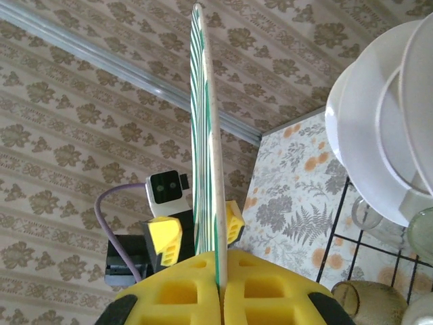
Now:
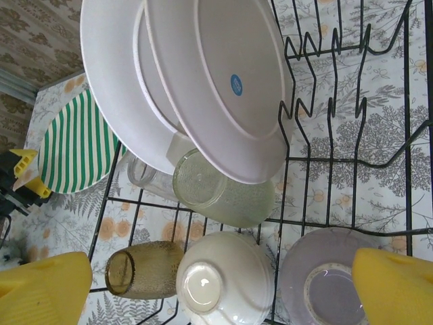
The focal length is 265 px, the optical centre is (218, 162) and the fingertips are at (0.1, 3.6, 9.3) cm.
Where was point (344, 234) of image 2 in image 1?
out of view
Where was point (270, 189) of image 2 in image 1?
out of view
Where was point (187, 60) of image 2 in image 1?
out of view
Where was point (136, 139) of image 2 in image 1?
[373, 193]
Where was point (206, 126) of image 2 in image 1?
out of view
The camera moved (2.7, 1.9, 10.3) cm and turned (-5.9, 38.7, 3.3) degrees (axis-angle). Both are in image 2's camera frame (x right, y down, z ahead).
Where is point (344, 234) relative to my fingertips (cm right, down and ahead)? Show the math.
In image 1: out of view, so can't triangulate
Depth by eye ≈ 24.3 cm
Right of the camera ≈ 11.7 cm
Down from the camera ≈ 6.7 cm
Offset = (right, down, depth) - fingertips = (11.7, 6.7, 24.3) - (0.1, 3.6, 9.3) = (11.6, 3.1, 15.0) cm
Would the fingertips close on that exact spot? no
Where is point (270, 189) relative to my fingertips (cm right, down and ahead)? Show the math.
In image 1: out of view, so can't triangulate
Depth by eye ≈ 30.3 cm
Right of the camera = (x - centre x) × depth / focal length = (270 - 218) × 30.3 / 265 = 5.9 cm
Down from the camera = (y - centre y) × depth / focal length = (189 - 162) × 30.3 / 265 = 3.1 cm
Offset = (right, down, depth) - fingertips = (5.9, 3.1, 30.3) - (0.1, 3.6, 9.3) = (5.8, -0.5, 21.0) cm
Would the fingertips close on that exact spot? no
